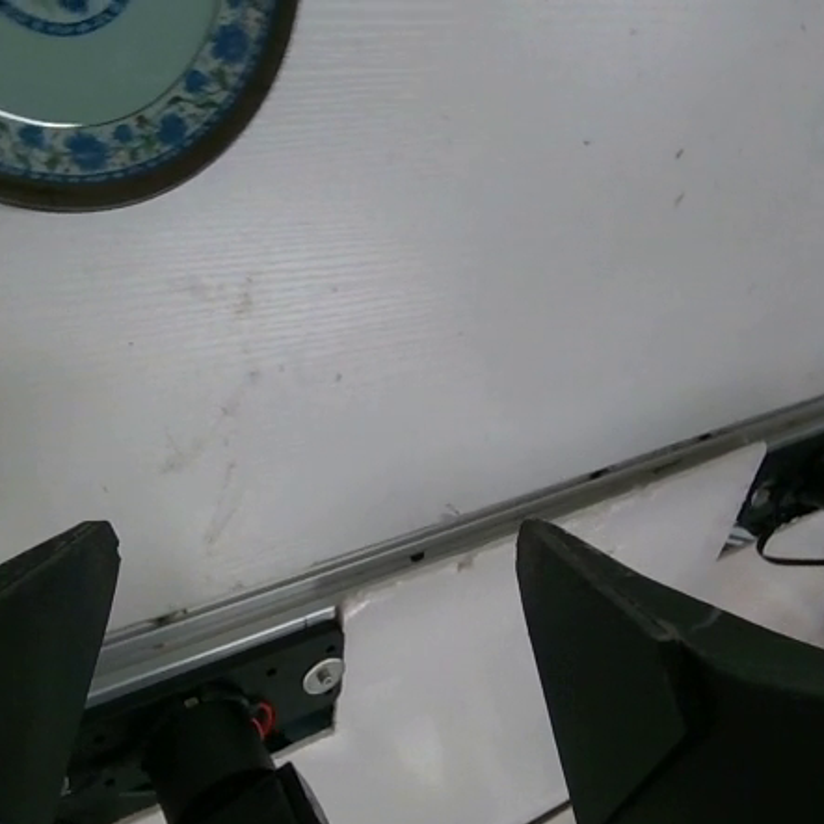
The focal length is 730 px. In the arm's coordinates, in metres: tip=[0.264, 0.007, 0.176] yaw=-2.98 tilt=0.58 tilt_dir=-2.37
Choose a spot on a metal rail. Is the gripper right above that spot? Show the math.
Metal rail: pixel (142, 655)
Spot straight below the gripper: (116, 291)
Offset right in the image ≈ -0.019 m, ignoring height (the point only appears right of the landing spot because of the viewpoint)
Offset up in the image ≈ -0.197 m
Image right, in the arm's axes = (cos(yaw), sin(yaw)) = (cos(-2.98), sin(-2.98)) = (-0.987, -0.161)
Image up, in the arm's axes = (-sin(yaw), cos(yaw)) = (0.161, -0.987)
Move = offset right × image right + offset up × image up = -0.019 × (-0.987, -0.161) + (-0.197) × (0.161, -0.987) = (-0.013, 0.197) m
Target = tip + move = (0.264, 0.007) + (-0.013, 0.197) = (0.251, 0.204) m
Distance to move = √((-0.013)² + 0.197²) = 0.197 m
Lined up (within 0.02 m)? 0.197 ≥ 0.02, so no
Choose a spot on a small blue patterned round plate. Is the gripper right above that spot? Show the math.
Small blue patterned round plate: pixel (43, 103)
Spot straight below the gripper: (116, 291)
Offset right in the image ≈ -0.014 m
Offset up in the image ≈ 0.066 m
Image right, in the arm's axes = (cos(yaw), sin(yaw)) = (cos(-2.98), sin(-2.98)) = (-0.987, -0.161)
Image up, in the arm's axes = (-sin(yaw), cos(yaw)) = (0.161, -0.987)
Move = offset right × image right + offset up × image up = -0.014 × (-0.987, -0.161) + 0.066 × (0.161, -0.987) = (0.024, -0.063) m
Target = tip + move = (0.264, 0.007) + (0.024, -0.063) = (0.288, -0.056) m
Distance to move = √(0.024² + (-0.063)²) = 0.067 m
Lined up (within 0.02 m)? 0.067 ≥ 0.02, so no
